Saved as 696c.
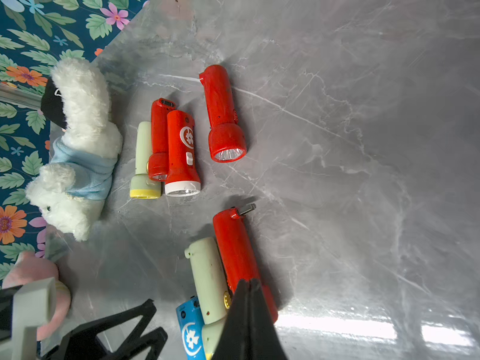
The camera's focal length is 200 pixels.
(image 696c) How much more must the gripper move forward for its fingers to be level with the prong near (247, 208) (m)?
roughly 0.137 metres
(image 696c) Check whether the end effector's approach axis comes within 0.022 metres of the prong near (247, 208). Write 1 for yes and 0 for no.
0
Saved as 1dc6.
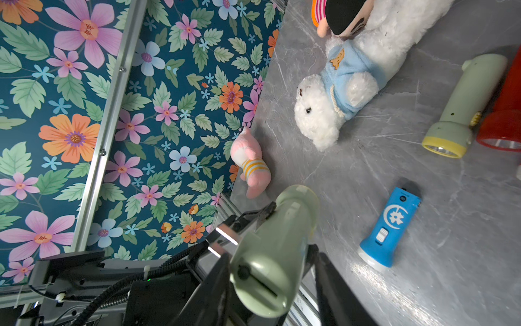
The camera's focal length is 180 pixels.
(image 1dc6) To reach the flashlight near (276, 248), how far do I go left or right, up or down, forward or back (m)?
right by 0.003 metres, then up by 0.003 metres, then forward by 0.005 metres
